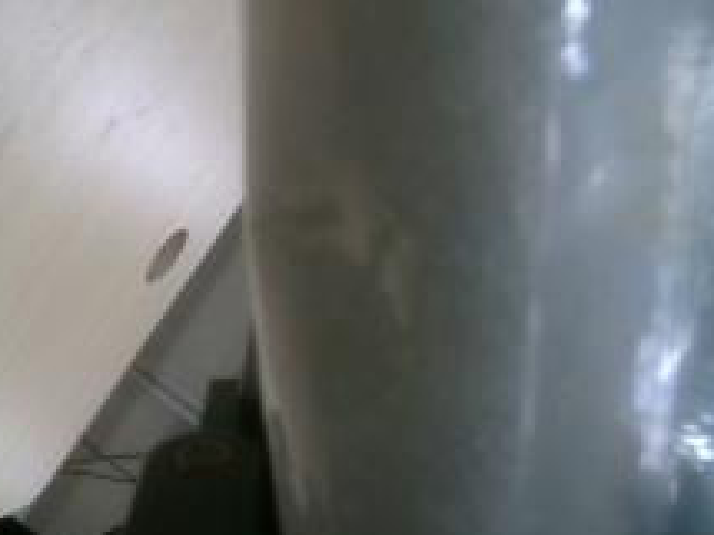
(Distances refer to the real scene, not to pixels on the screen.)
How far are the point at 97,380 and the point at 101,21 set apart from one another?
390mm

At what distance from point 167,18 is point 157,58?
23 millimetres

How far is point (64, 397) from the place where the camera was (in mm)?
562

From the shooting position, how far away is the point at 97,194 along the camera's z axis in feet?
1.330

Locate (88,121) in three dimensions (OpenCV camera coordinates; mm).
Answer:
(-133, -72, 349)

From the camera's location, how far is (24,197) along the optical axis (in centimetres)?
33.8

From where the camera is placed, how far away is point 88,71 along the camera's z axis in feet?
1.056

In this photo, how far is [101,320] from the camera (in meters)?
0.536

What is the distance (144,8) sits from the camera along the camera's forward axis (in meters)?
0.334

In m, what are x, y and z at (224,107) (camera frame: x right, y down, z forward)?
(-0.092, -0.110, 0.498)

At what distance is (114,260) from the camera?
0.485 meters

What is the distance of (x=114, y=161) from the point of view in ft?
1.307

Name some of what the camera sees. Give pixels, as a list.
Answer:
- translucent bag (503, 227)

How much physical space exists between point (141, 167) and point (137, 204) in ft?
0.117
